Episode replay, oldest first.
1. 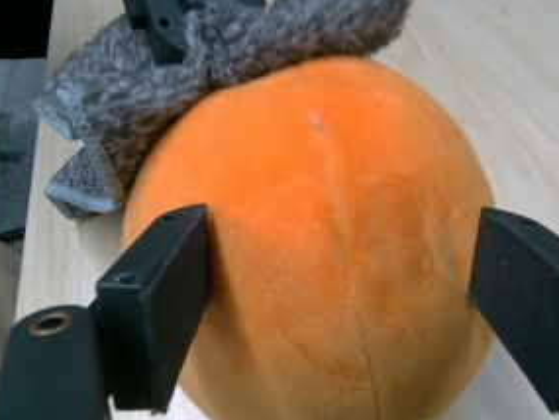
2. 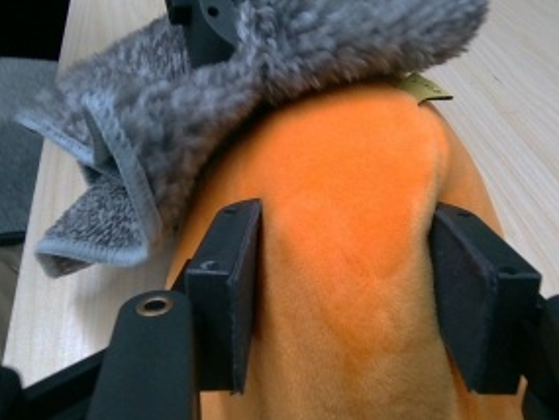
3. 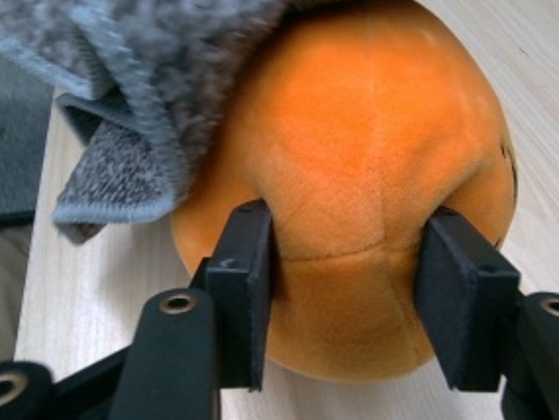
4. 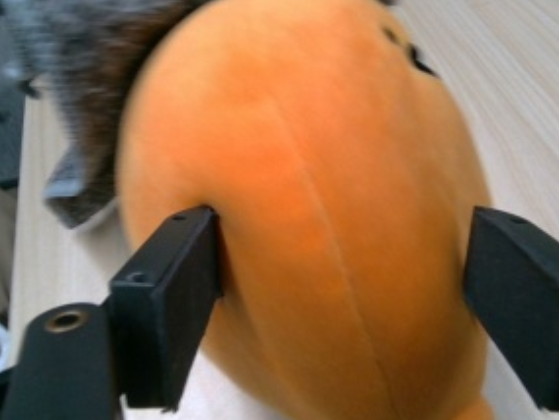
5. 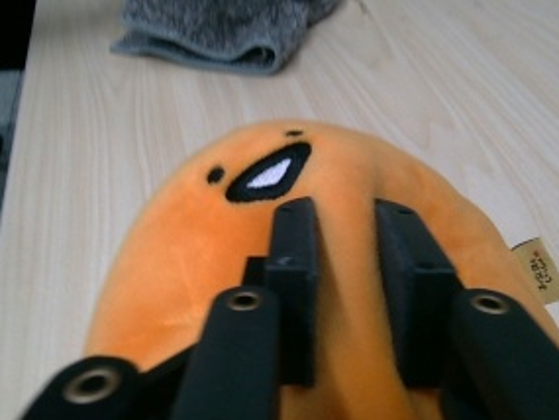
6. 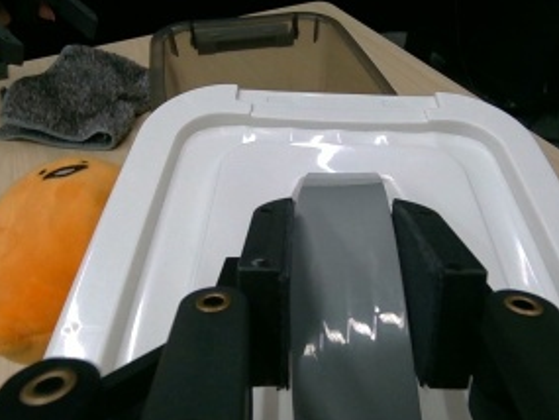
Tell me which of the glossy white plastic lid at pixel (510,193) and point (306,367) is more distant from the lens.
the glossy white plastic lid at pixel (510,193)
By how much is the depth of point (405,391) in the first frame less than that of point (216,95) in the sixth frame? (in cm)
10.2 cm
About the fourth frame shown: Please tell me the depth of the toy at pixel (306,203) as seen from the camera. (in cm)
8.5 cm
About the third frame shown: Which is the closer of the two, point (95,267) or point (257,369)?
point (257,369)
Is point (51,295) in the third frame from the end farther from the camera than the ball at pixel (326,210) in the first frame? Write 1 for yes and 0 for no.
1
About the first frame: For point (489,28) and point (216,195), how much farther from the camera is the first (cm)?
19.5 cm
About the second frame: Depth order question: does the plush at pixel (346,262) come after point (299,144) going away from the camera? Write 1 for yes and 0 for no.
0
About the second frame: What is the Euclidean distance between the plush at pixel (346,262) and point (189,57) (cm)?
7.9 cm
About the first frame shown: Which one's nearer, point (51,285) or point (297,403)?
point (297,403)
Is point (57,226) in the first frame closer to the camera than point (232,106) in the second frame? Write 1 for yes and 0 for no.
0
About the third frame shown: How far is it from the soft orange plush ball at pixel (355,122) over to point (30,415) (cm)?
6.7 cm
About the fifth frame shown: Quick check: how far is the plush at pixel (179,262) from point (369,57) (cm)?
23.1 cm
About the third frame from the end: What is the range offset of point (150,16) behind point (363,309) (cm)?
3.1 cm
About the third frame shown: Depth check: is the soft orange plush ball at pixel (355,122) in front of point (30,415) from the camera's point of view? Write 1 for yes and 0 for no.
0
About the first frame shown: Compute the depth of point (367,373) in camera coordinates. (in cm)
10.0 cm
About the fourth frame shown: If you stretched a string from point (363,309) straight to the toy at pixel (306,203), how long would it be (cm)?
2.4 cm
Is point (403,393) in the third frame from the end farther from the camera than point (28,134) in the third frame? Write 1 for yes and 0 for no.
0
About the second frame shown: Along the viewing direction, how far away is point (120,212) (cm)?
15.7 cm
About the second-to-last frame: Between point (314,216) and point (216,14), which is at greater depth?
point (216,14)
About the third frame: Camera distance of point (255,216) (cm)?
8.8 cm
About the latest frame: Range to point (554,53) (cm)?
147.4 cm
